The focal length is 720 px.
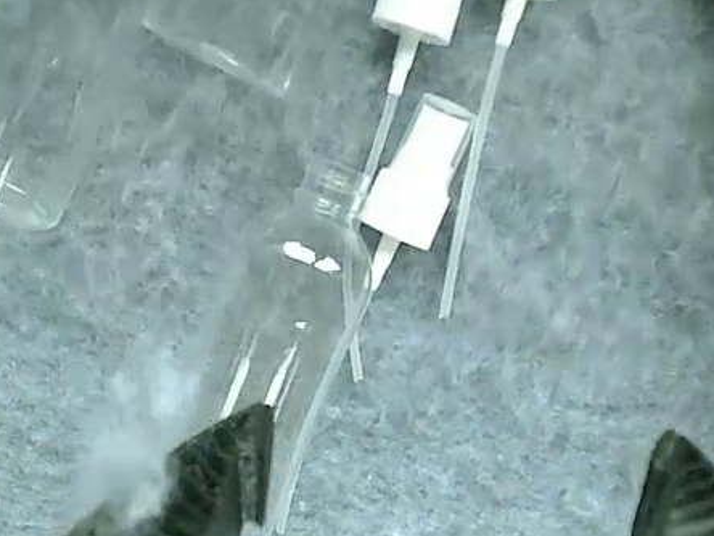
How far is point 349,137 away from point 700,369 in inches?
5.22

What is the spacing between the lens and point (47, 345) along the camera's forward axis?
0.23m

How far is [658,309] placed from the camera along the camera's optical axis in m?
0.23

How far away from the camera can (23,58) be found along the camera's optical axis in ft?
0.72

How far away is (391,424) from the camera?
23.6cm

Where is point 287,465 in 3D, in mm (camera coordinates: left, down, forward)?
(23, 66, 237)

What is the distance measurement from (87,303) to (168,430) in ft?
0.16

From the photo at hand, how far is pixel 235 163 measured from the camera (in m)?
0.23

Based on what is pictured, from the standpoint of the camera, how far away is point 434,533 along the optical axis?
0.792 feet

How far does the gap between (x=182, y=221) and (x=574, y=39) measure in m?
0.13

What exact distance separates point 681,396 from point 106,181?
0.636 ft

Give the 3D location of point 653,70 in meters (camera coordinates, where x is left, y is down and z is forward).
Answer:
(-0.088, -0.059, 0.222)

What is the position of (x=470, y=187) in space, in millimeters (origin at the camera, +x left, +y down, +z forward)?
(-34, -24, 223)

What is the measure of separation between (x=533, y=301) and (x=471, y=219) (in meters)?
0.03

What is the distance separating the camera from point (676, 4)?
220mm

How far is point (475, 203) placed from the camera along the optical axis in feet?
0.74

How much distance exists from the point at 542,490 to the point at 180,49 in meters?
0.18

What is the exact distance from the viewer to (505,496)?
239mm
